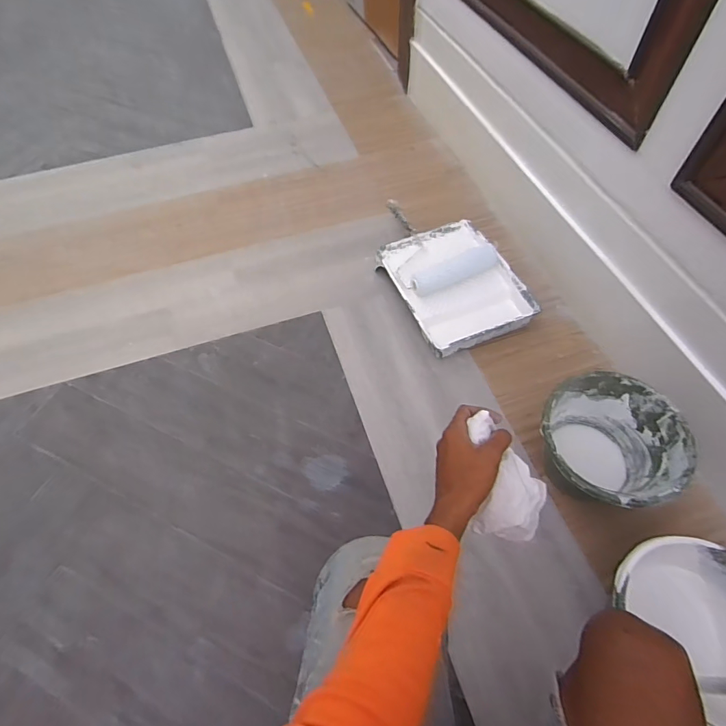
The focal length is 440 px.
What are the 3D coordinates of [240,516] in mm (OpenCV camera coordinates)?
(-243, 304, 866)

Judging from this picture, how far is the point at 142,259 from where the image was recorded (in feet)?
4.223

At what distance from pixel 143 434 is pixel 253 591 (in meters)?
0.470

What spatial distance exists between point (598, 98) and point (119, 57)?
6.868 ft

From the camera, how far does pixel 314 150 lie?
1.492m

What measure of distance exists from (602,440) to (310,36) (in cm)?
221.8

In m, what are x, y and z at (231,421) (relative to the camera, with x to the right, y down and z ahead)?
(-0.312, 0.138, 1.032)

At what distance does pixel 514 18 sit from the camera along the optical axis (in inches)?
41.22

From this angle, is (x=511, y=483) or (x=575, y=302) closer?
(x=511, y=483)

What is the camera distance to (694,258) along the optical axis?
0.775 m

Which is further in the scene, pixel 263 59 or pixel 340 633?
pixel 263 59

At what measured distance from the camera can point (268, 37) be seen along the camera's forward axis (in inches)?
80.09

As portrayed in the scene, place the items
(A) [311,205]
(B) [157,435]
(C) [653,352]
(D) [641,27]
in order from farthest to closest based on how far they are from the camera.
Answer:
(A) [311,205], (B) [157,435], (C) [653,352], (D) [641,27]

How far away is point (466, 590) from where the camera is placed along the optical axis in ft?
2.613

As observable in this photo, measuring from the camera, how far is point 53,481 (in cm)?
90.8

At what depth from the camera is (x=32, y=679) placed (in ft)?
2.431

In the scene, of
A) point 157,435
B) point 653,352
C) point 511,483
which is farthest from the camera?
point 157,435

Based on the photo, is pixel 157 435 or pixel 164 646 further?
pixel 157 435

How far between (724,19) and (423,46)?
1.056 meters

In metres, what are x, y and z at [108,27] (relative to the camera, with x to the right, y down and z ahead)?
(-1.231, -1.625, 2.111)

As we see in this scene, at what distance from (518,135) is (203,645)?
133.7 cm

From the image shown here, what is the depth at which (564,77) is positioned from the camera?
3.124 feet

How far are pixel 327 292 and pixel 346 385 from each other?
28.6 cm
